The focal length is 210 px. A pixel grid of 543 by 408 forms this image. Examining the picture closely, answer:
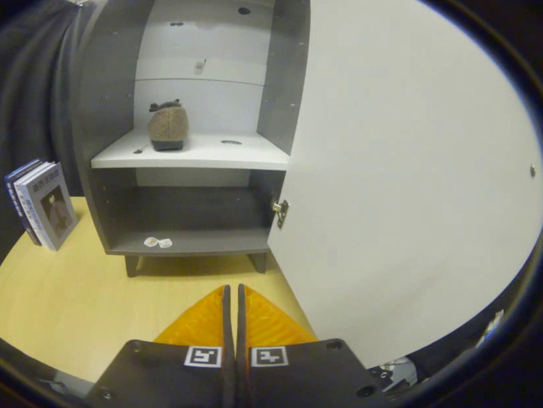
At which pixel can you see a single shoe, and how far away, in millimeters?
[168, 126], 289 millimeters

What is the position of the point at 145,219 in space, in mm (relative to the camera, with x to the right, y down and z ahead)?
(-291, 41, 439)

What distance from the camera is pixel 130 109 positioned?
1.266ft

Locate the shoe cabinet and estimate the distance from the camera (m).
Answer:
(102,92), 0.229 m

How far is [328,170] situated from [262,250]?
249mm

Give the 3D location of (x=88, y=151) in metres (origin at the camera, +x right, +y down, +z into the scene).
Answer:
(-0.274, -0.096, 0.229)

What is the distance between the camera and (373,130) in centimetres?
20.1

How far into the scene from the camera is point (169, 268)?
0.47m

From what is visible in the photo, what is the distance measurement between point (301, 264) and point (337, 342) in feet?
0.87

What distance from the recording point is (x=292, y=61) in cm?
32.8

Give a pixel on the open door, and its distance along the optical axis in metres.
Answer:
(403, 159), 0.172 metres

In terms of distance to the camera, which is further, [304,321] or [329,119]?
[304,321]

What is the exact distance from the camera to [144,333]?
11.41 inches

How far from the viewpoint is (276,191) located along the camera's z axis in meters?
0.45

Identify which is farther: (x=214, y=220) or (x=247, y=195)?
(x=247, y=195)

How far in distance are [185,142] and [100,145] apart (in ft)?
0.55

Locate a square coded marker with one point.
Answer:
(203,356)

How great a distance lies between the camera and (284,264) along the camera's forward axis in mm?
380

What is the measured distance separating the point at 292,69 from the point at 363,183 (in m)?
0.29

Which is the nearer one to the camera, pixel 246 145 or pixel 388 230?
pixel 388 230

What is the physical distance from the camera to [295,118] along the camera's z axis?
0.35 m

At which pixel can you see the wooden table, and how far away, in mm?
(75, 303), 274 mm
